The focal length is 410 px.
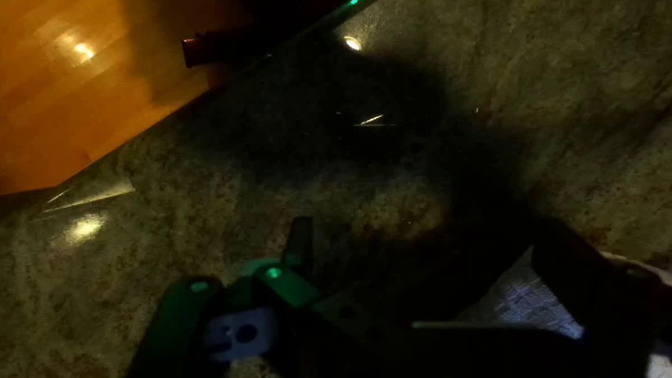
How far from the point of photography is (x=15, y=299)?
363mm

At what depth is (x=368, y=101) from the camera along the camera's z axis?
330mm

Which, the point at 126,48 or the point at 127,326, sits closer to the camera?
the point at 127,326

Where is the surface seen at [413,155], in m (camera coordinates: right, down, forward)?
(0.063, -0.027, 0.333)

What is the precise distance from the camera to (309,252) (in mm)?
141

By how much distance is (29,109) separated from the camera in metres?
1.170

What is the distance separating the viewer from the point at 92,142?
118.5 centimetres

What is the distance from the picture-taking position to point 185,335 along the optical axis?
0.296 feet

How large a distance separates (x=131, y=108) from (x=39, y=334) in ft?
3.058

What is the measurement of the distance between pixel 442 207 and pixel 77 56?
1.197 metres

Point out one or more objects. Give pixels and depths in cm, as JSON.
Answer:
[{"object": "folded grey towel", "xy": [532, 299], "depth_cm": 27.5}]

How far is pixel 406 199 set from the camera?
338 millimetres

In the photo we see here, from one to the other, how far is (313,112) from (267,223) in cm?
9.9

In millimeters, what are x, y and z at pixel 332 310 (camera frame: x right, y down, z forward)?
(-1, 27, 92)

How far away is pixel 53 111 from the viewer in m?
1.175

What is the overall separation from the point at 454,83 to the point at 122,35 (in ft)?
3.613

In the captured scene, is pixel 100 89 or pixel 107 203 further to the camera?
pixel 100 89
